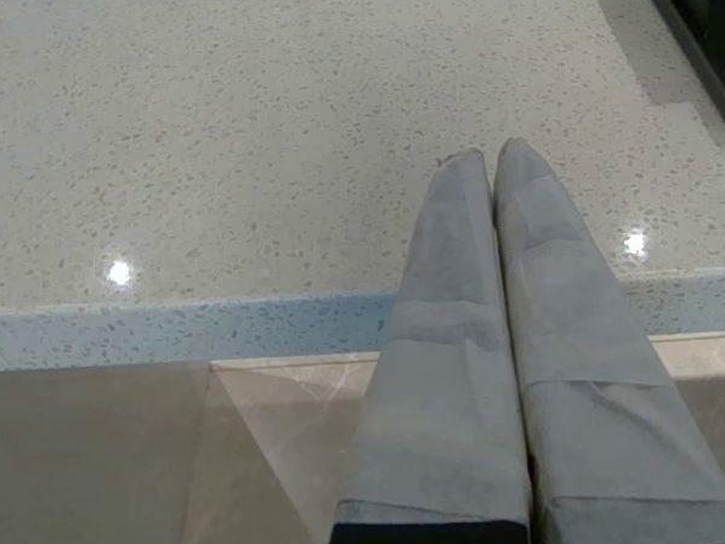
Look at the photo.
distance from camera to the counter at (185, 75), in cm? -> It's roughly 42.8 centimeters from the lens.
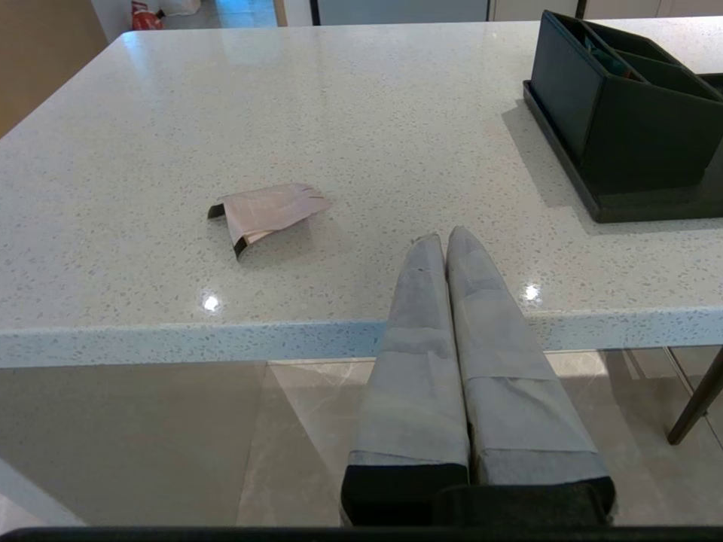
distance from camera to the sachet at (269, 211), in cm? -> It's roughly 39.1 centimeters from the lens.
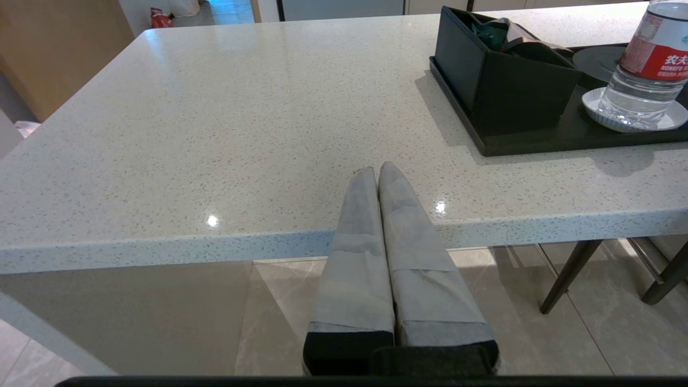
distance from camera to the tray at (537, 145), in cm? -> It's roughly 36.8 centimeters from the lens.
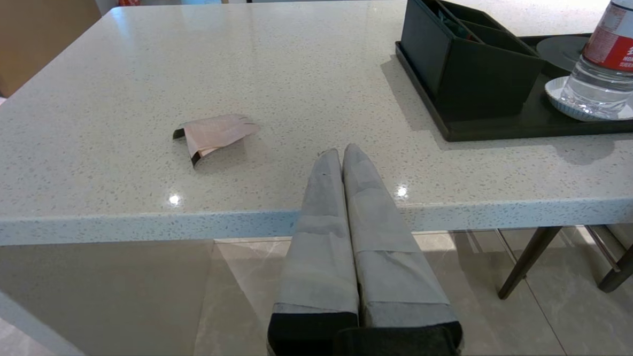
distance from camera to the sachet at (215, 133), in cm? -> It's roughly 38.0 centimeters from the lens.
